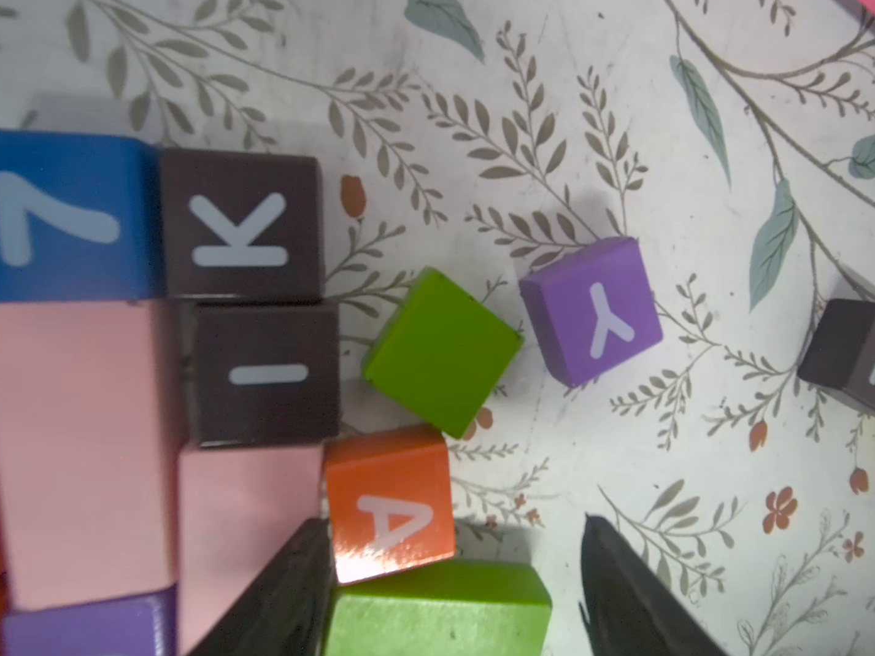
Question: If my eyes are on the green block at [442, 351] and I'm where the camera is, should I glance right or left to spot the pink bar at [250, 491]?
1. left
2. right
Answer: 1

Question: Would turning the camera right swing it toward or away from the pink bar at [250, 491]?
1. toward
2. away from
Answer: 2

